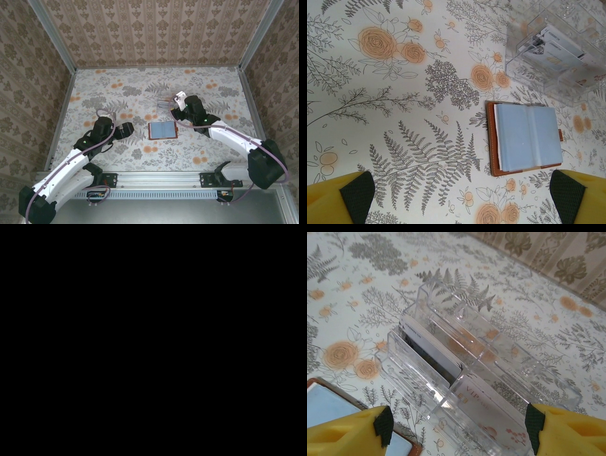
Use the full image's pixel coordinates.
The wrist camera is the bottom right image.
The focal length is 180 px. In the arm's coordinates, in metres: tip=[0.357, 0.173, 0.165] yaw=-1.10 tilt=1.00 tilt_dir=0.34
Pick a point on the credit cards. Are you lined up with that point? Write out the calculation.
Credit cards: at (431, 349)
Spot straight below the gripper: (434, 438)
Error right in the picture ≈ -0.015 m
Error up in the picture ≈ 0.081 m
Picture right, in the arm's axes = (cos(yaw), sin(yaw)) = (cos(-1.10), sin(-1.10)) = (0.454, -0.891)
Picture up, in the arm's axes = (-sin(yaw), cos(yaw)) = (0.891, 0.454)
Move = error right × picture right + error up × picture up = -0.015 × (0.454, -0.891) + 0.081 × (0.891, 0.454) = (0.065, 0.050) m
Goal = tip + move = (0.357, 0.173) + (0.065, 0.050) = (0.422, 0.223) m
Distance to move = √(0.065² + 0.050²) = 0.082 m
Lined up (within 0.02 m)? 0.082 ≥ 0.02, so no
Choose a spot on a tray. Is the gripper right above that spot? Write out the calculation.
Tray: at (512, 353)
Spot straight below the gripper: (434, 438)
Error right in the picture ≈ 0.121 m
Error up in the picture ≈ 0.125 m
Picture right, in the arm's axes = (cos(yaw), sin(yaw)) = (cos(-1.10), sin(-1.10)) = (0.454, -0.891)
Picture up, in the arm's axes = (-sin(yaw), cos(yaw)) = (0.891, 0.454)
Move = error right × picture right + error up × picture up = 0.121 × (0.454, -0.891) + 0.125 × (0.891, 0.454) = (0.166, -0.051) m
Goal = tip + move = (0.357, 0.173) + (0.166, -0.051) = (0.523, 0.122) m
Distance to move = √(0.166² + (-0.051)²) = 0.174 m
Lined up (within 0.02 m)? 0.174 ≥ 0.02, so no
